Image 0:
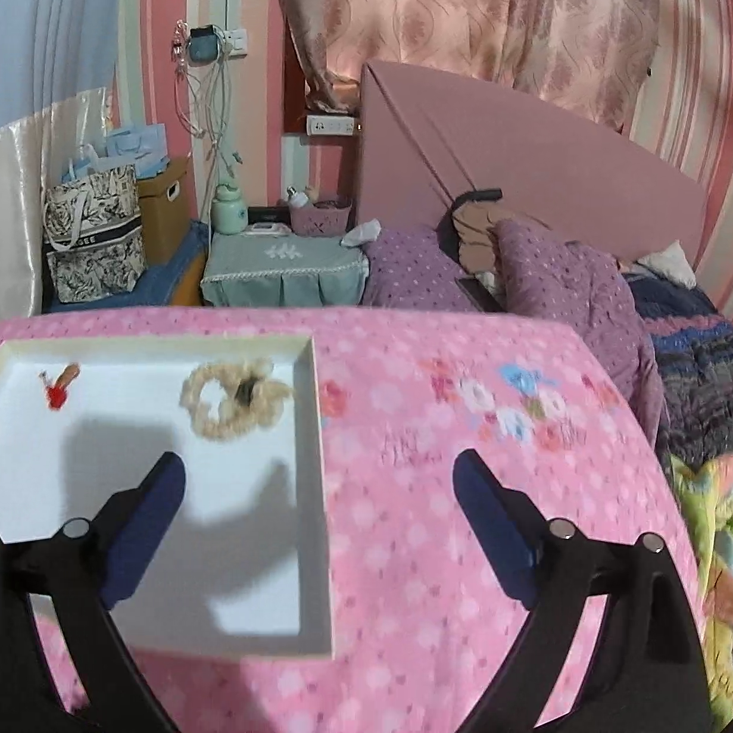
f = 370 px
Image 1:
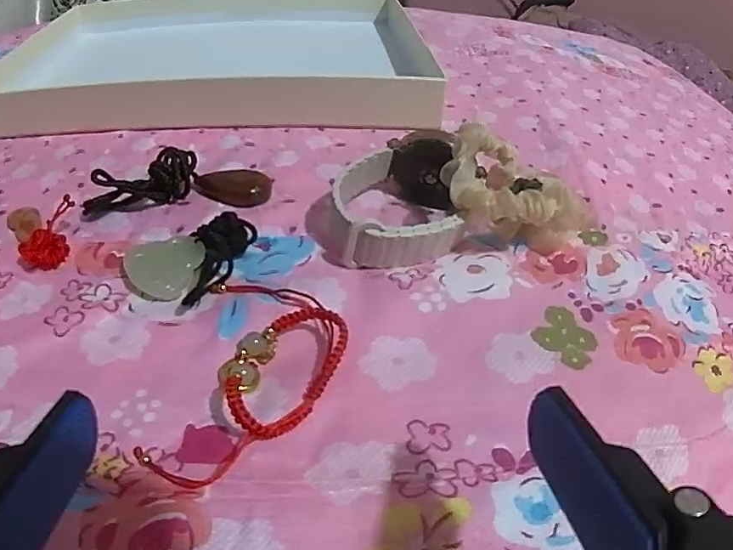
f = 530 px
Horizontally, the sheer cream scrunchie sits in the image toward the right.
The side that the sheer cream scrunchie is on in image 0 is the left.
